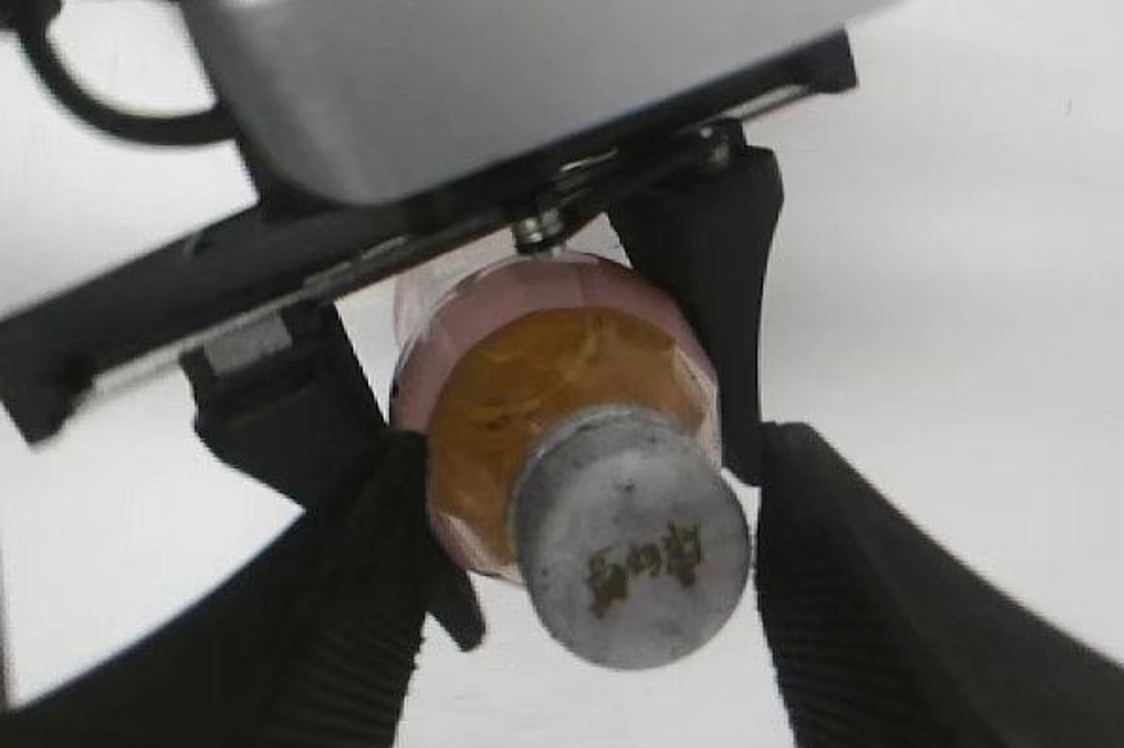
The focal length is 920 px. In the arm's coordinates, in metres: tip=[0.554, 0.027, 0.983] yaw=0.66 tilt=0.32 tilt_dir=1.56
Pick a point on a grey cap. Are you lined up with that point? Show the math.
Grey cap: at (631, 543)
Where the gripper would land: (600, 498)
Offset right in the picture ≈ 0.002 m
Offset up in the picture ≈ -0.003 m
Picture right, in the arm's axes = (cos(yaw), sin(yaw)) = (cos(0.66), sin(0.66)) = (0.790, 0.613)
Picture up, in the arm's axes = (-sin(yaw), cos(yaw)) = (-0.613, 0.790)
Move = offset right · picture right + offset up · picture up = 0.002 · (0.790, 0.613) + (-0.003) · (-0.613, 0.790) = (0.003, -0.001) m
New position = tip + move = (0.554, 0.027) + (0.003, -0.001) = (0.557, 0.026) m
Distance to move = √(0.003² + (-0.001)²) = 0.003 m
Lined up (within 0.02 m)? 0.003 < 0.02, so yes
